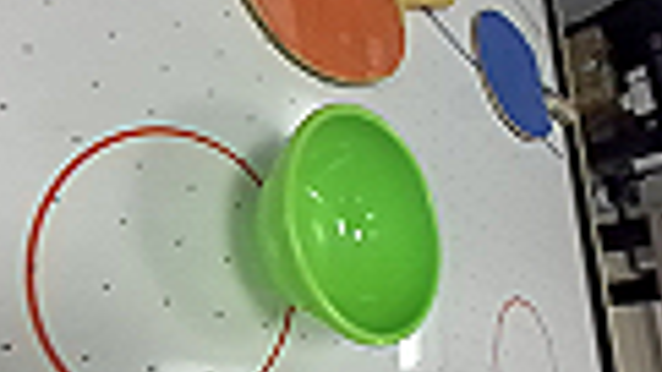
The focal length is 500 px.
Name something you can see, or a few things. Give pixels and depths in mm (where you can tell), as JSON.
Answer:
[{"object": "green bowl", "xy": [352, 227], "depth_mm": 273}, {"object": "red ring", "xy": [150, 276]}]

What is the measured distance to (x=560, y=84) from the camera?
717mm

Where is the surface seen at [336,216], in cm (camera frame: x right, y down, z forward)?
(0.3, 1.6, 27.1)

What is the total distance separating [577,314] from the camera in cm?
53.9

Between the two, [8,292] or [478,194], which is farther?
[478,194]

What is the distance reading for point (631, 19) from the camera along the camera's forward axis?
1.835 m

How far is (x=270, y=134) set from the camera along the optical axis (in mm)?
267

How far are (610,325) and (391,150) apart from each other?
0.458 metres

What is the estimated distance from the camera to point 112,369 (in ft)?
0.582

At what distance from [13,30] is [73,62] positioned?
22 mm

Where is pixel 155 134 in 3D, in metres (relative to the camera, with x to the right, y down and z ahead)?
(-0.076, -0.022, 0.216)

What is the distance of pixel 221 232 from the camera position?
22.7 centimetres

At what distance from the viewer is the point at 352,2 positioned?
1.117 ft

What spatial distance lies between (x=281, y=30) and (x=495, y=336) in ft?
0.925

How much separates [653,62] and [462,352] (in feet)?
5.680

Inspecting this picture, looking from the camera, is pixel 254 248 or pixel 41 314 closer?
pixel 41 314

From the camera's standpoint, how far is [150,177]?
20.9cm

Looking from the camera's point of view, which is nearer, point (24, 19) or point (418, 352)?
point (24, 19)
